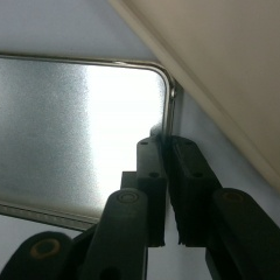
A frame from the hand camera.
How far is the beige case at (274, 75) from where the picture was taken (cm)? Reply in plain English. The camera is separated from the beige case at (274, 75) by 8.9 cm.
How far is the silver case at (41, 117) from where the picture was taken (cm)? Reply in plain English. The camera is separated from the silver case at (41, 117) by 11.8 cm.
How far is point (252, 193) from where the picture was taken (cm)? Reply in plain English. The camera is separated from point (252, 193) by 10.4 cm.
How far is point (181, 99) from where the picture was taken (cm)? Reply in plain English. The camera is separated from point (181, 99) by 9.7 cm.
